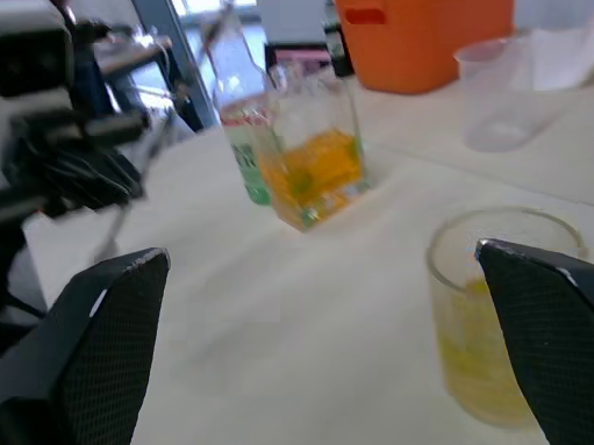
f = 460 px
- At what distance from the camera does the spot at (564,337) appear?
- 2.9 inches
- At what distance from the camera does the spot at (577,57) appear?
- 21.3 inches
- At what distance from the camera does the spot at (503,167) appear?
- 17.0 inches
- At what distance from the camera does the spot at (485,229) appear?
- 9.3 inches
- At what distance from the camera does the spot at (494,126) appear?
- 18.2 inches
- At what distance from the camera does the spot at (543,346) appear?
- 3.2 inches
